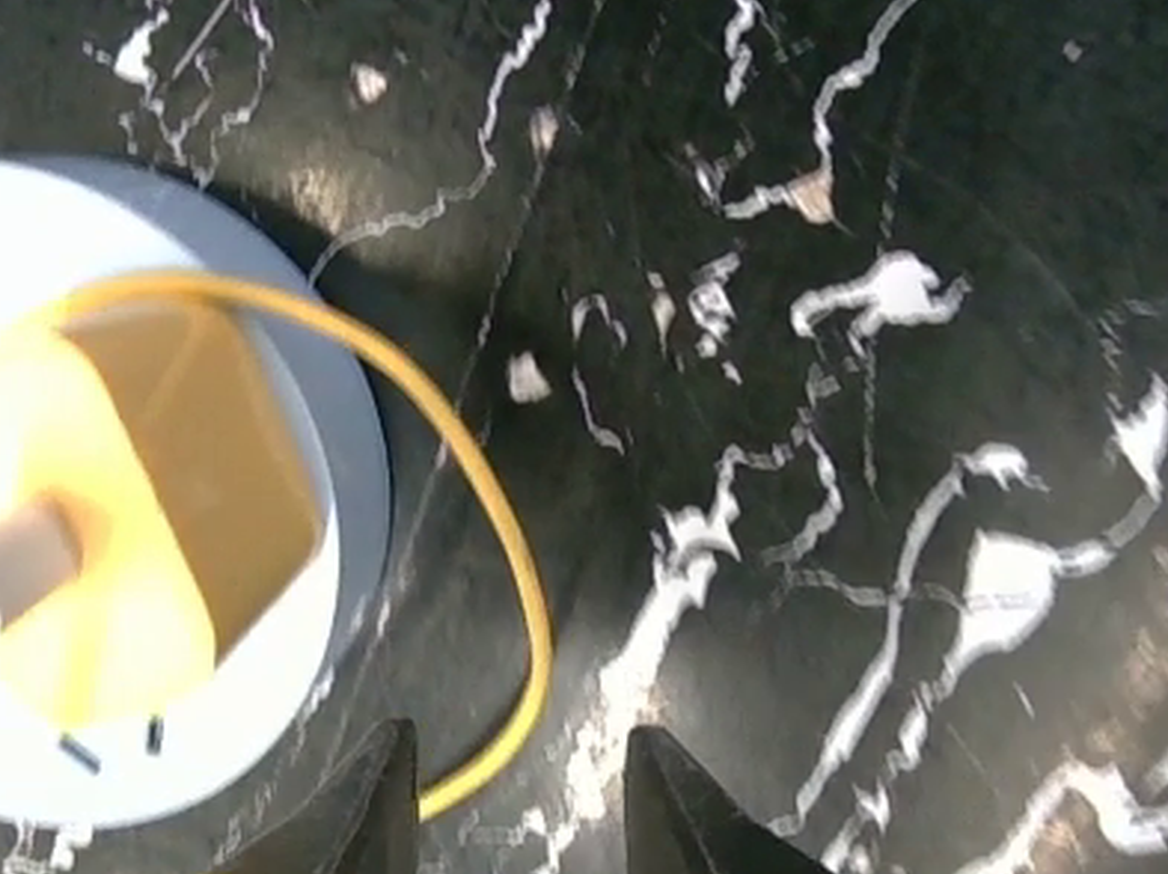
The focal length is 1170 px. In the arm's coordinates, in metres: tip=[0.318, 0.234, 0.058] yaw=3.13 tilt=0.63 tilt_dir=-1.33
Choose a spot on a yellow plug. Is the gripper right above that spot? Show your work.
Yellow plug: at (138, 420)
Spot straight below the gripper: (574, 644)
Error right in the picture ≈ -0.035 m
Error up in the picture ≈ 0.045 m
Picture right, in the arm's axes = (cos(yaw), sin(yaw)) = (cos(3.13), sin(3.13)) = (-1.000, 0.012)
Picture up, in the arm's axes = (-sin(yaw), cos(yaw)) = (-0.012, -1.000)
Move = error right × picture right + error up × picture up = -0.035 × (-1.000, 0.012) + 0.045 × (-0.012, -1.000) = (0.034, -0.045) m
New position = tip + move = (0.318, 0.234) + (0.034, -0.045) = (0.352, 0.189) m
Distance to move = √(0.034² + (-0.045)²) = 0.056 m
Lined up (within 0.02 m)? 0.056 ≥ 0.02, so no
